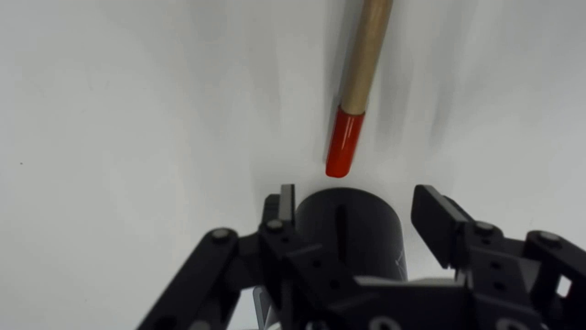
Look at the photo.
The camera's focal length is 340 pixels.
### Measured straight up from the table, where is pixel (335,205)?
1.9 centimetres

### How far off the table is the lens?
19.1 centimetres

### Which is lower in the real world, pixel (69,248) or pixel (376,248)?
pixel (69,248)

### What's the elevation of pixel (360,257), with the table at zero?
6.2 centimetres

